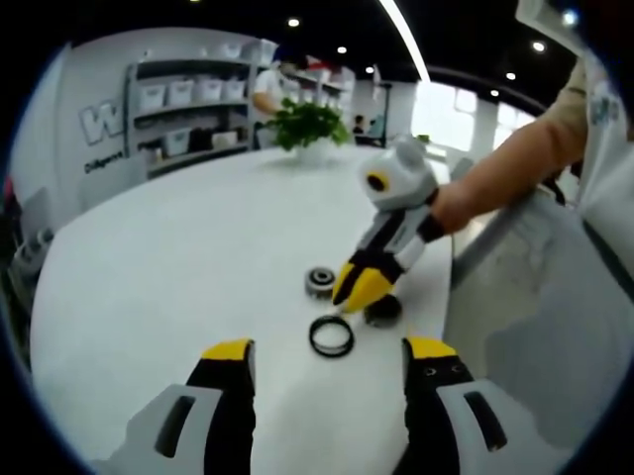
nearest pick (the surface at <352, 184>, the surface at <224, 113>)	The surface at <352, 184>.
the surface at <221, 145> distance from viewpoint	81.8 inches.
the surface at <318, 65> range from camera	109.9 inches.
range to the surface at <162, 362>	5.7 inches.
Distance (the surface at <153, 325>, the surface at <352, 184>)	24.8 inches.
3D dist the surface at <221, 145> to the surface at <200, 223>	87.7 inches.
